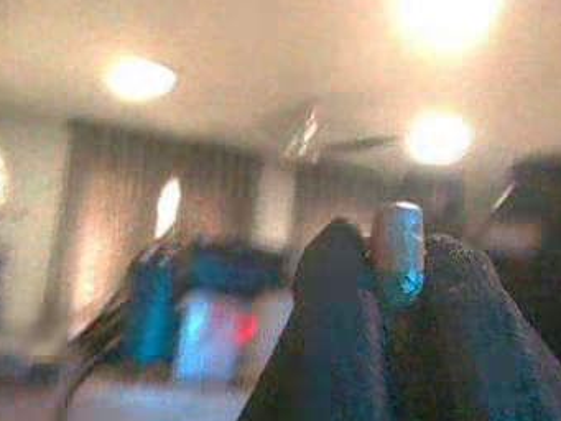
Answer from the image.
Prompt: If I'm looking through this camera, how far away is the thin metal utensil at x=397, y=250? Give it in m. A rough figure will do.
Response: Roughly 0.08 metres from the viewpoint.

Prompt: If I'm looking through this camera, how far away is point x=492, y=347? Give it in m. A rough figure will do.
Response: Roughly 0.06 metres from the viewpoint.

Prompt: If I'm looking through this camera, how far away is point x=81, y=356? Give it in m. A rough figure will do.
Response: Roughly 0.48 metres from the viewpoint.

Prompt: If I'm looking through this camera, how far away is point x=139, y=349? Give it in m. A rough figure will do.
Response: Roughly 0.50 metres from the viewpoint.

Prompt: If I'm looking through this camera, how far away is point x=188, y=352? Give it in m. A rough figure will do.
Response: Roughly 0.51 metres from the viewpoint.

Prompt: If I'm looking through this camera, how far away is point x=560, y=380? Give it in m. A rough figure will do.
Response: Roughly 0.06 metres from the viewpoint.

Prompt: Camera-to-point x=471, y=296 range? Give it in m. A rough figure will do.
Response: About 0.07 metres from the camera.

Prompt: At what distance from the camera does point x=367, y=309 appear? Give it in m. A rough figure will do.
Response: The camera is 0.07 metres from point x=367, y=309.

